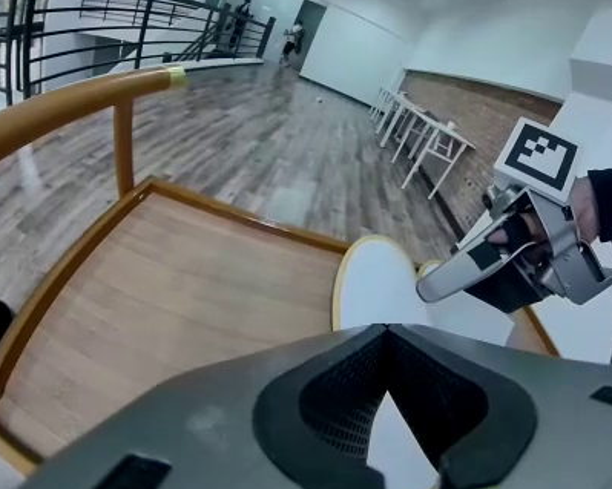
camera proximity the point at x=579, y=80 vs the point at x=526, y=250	The point at x=526, y=250.
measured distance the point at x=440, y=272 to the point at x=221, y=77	424cm.
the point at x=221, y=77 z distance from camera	320cm.
